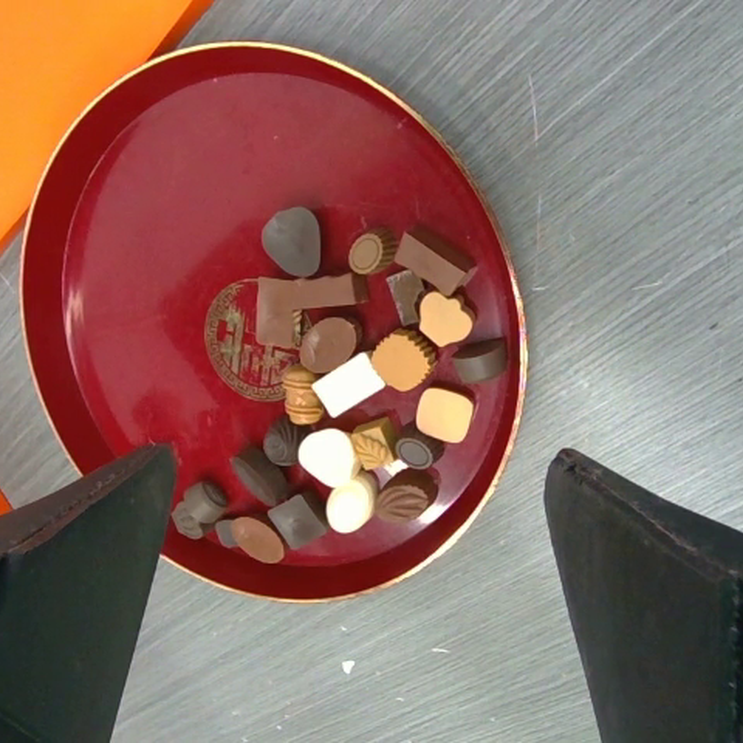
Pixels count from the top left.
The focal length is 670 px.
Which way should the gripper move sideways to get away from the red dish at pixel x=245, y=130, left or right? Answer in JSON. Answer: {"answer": "right"}
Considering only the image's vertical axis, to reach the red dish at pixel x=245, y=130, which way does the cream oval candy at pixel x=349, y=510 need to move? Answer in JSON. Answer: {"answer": "up"}
